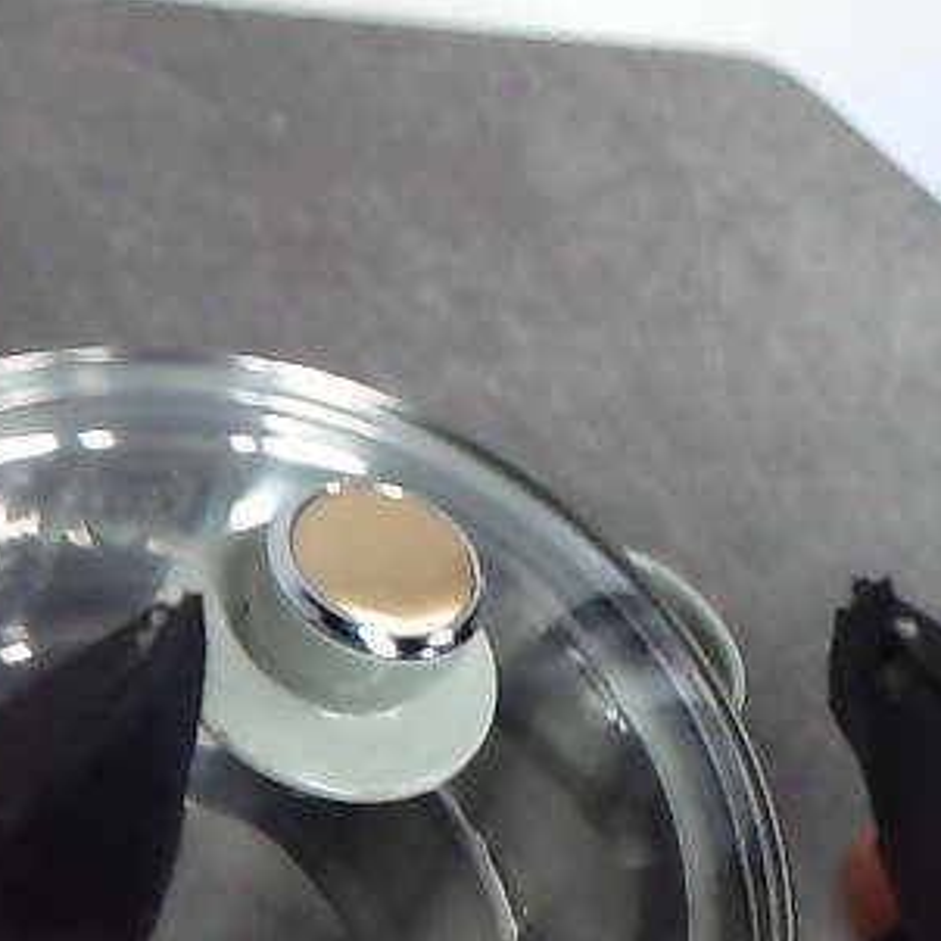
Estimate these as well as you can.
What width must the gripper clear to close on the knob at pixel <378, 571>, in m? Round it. 0.04 meters.
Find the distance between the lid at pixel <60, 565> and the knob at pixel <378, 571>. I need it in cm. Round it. 12 centimeters.
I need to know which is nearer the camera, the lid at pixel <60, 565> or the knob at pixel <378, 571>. The knob.
